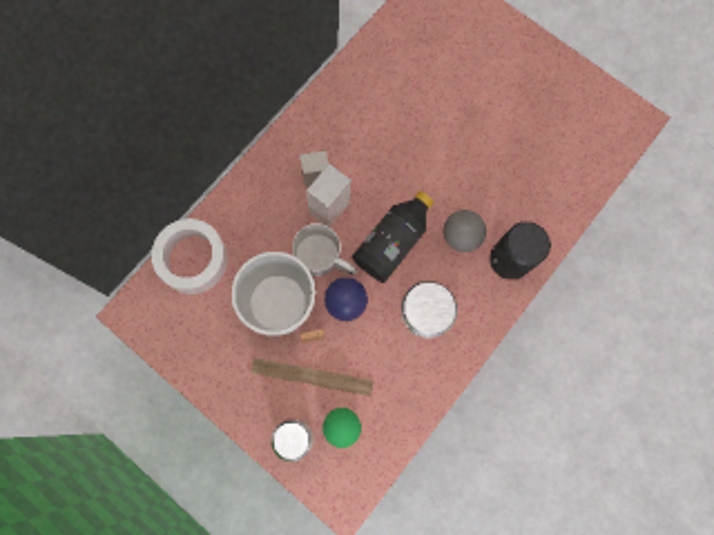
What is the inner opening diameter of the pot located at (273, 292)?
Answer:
0.110 m
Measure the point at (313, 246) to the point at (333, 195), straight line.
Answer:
0.137 m
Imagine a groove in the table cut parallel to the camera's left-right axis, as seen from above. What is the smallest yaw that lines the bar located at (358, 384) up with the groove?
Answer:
10 deg
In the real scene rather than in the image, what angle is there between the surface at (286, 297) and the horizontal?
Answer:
1 deg
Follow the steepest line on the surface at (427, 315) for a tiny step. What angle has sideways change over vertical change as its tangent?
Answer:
90 deg
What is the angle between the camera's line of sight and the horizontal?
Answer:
79 deg
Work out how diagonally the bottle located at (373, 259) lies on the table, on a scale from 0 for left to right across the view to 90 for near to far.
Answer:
52 deg
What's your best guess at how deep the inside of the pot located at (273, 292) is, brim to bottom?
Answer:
0.095 m
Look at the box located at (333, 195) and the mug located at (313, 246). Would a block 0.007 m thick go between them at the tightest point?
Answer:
yes
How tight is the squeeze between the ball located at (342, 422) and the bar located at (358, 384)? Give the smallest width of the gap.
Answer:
0.029 m
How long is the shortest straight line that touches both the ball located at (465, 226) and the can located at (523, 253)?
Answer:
0.019 m
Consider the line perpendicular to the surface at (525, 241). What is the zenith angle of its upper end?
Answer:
0 deg
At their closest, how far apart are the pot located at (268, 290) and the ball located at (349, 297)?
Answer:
0.018 m
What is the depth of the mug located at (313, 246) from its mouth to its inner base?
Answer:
0.057 m
